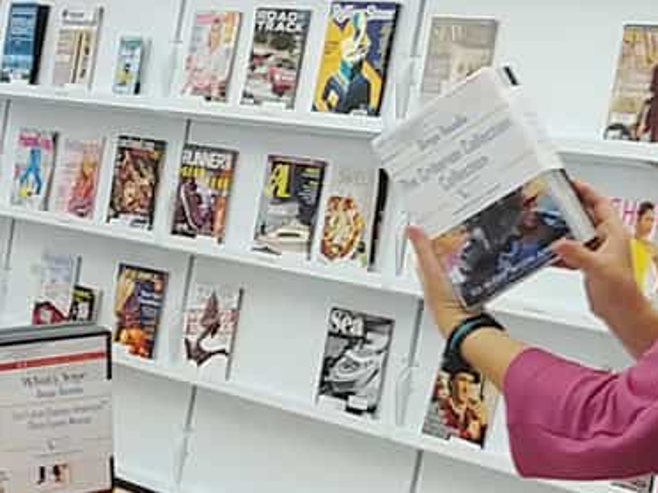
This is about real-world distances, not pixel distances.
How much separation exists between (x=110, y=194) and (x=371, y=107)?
1102mm

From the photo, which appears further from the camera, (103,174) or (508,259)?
(103,174)

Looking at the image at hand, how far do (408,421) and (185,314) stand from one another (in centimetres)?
91

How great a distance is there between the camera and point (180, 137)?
4725 millimetres

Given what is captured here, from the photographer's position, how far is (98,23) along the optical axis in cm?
494

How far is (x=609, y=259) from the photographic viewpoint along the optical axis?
5.52 feet

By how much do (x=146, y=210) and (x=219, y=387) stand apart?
59 centimetres

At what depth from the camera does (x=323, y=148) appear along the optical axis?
4.31 metres

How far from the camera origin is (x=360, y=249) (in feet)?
13.6

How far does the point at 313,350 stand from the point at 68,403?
2.43 meters

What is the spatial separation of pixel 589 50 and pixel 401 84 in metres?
0.51

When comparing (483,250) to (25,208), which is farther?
(25,208)

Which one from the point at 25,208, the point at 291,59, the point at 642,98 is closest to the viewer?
the point at 642,98

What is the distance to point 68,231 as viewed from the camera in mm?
5146

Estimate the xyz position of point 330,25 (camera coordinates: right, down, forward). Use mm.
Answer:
(4, -545, 4237)

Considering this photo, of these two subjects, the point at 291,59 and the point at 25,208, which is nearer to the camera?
the point at 291,59

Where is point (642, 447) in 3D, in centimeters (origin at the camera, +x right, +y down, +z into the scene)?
(27, 18, 146)

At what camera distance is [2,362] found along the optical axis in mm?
1882

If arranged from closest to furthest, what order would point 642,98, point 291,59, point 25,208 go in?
1. point 642,98
2. point 291,59
3. point 25,208

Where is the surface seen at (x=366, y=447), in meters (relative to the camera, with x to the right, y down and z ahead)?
(0.09, 0.51, 4.25)

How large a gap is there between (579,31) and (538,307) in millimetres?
612

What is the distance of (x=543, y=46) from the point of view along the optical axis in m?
3.80

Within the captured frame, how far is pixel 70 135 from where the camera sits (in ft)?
16.7
